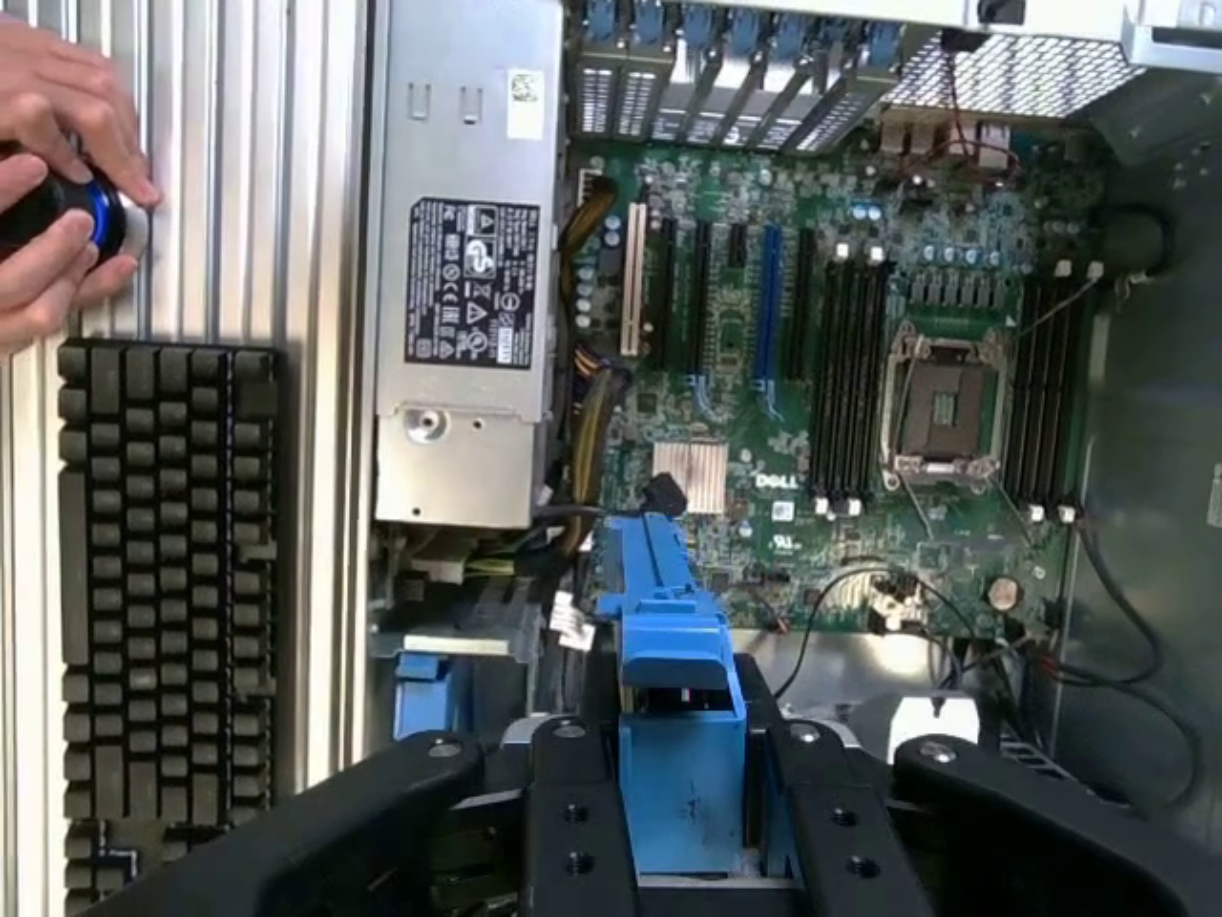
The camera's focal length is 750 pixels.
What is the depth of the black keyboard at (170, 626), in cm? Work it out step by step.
True size: about 12.0 cm
Endpoints: (63, 626), (273, 626)
Size in the image = 273 - 63 = 210 px
Depth = focal length * true size / size in the image = 750 * 12.0 / 210 = 42.9 cm
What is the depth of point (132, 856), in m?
0.464
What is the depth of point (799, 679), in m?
0.490
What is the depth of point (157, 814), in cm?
45.4
